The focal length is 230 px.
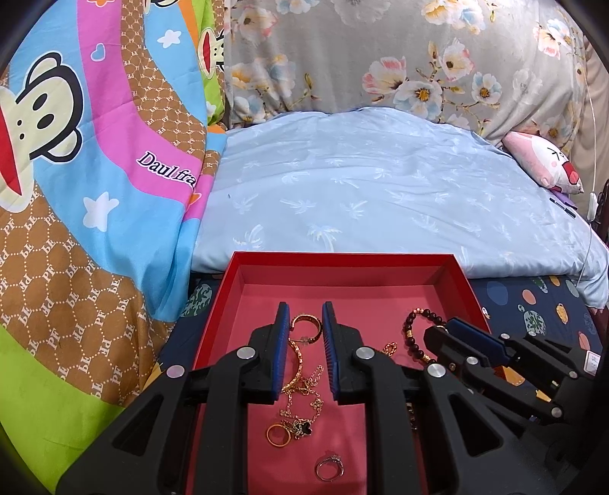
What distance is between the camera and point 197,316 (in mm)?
230

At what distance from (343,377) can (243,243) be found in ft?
0.72

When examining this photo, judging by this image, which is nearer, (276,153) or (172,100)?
(172,100)

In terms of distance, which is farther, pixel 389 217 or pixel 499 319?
pixel 389 217

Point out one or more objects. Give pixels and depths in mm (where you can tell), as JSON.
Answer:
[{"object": "gold hoop", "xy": [305, 328]}, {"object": "dark bead bracelet", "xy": [419, 335]}, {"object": "pale blue quilt", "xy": [381, 190], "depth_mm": 366}, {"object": "silver ring", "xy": [329, 465]}, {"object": "gold bangle", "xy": [296, 362]}, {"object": "gold ring", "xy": [278, 435]}]

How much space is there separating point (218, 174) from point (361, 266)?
334 millimetres

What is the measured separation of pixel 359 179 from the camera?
15.61 inches

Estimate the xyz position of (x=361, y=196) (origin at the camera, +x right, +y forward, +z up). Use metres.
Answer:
(0.088, 0.349, 0.080)

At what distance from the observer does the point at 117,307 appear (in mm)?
180

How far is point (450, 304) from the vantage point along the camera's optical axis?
213mm

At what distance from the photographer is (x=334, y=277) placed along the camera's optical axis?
0.25 meters

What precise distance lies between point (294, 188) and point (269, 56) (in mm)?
718

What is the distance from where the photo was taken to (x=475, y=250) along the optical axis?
0.25 metres

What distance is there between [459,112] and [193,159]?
3.421ft

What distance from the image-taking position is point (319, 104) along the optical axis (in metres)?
0.83

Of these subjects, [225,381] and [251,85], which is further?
[251,85]

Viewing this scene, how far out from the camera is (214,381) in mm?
61

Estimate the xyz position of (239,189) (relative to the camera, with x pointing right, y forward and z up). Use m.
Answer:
(-0.105, 0.358, 0.093)
